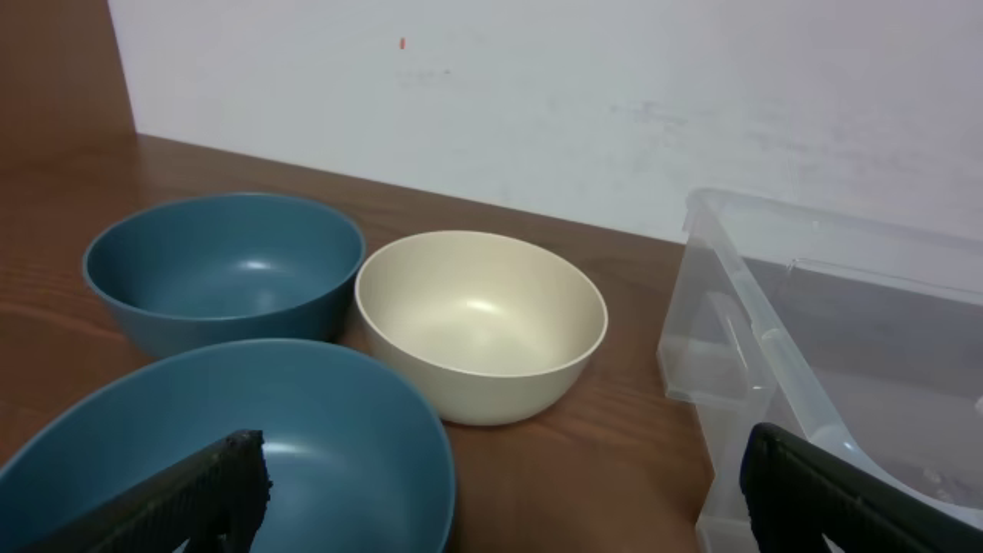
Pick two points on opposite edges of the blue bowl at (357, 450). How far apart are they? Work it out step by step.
True span ≈ 16.5 cm
Opposite edges: (25, 446), (447, 446)
Span in pixels = 447 - 25 = 422 px
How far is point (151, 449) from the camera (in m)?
0.235
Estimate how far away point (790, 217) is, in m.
0.364
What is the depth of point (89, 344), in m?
0.324
